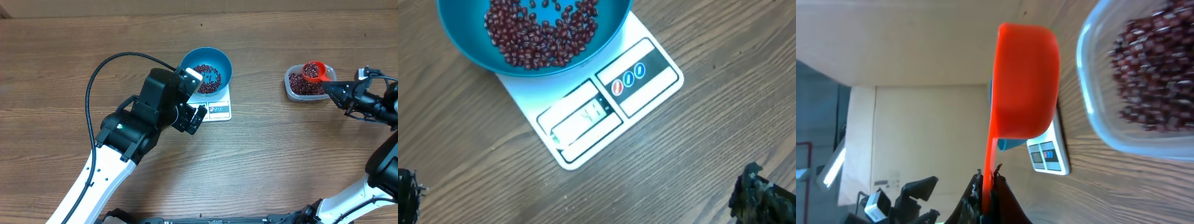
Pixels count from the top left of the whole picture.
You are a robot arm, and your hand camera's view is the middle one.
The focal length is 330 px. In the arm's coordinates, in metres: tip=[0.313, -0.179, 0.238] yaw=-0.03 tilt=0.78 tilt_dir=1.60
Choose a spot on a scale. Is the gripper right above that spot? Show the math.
Scale: at (609, 105)
Spot straight below the gripper: (592, 184)
Error right in the image ≈ 0.018 m
Error up in the image ≈ 0.076 m
Image right, in the arm's axes = (cos(yaw), sin(yaw)) = (cos(-0.03), sin(-0.03)) = (1.000, -0.030)
Image up, in the arm's axes = (-sin(yaw), cos(yaw)) = (0.030, 1.000)
Move = error right × image right + error up × image up = 0.018 × (1.000, -0.030) + 0.076 × (0.030, 1.000) = (0.020, 0.075) m
Target = tip + move = (0.313, -0.179) + (0.020, 0.075) = (0.333, -0.104) m
Distance to move = √(0.020² + 0.075²) = 0.078 m
Lined up (within 0.02 m)? 0.078 ≥ 0.02, so no
